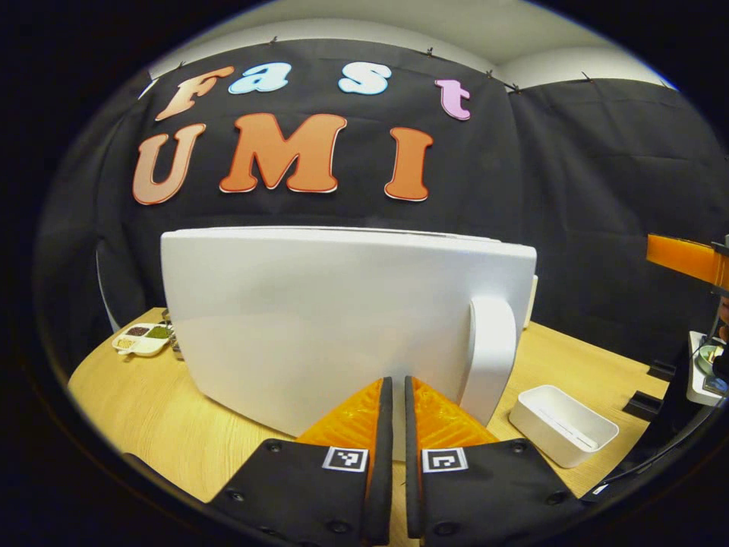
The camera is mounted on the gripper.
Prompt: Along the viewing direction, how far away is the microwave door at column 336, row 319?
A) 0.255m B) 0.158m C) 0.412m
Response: B

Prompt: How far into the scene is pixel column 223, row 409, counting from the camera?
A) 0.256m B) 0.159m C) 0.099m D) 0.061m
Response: A

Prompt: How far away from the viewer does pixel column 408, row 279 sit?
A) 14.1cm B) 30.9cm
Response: A

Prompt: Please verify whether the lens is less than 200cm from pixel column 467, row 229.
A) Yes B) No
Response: A

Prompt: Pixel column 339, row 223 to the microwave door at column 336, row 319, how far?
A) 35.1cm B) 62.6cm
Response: B

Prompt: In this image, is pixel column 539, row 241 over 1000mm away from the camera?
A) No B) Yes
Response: A

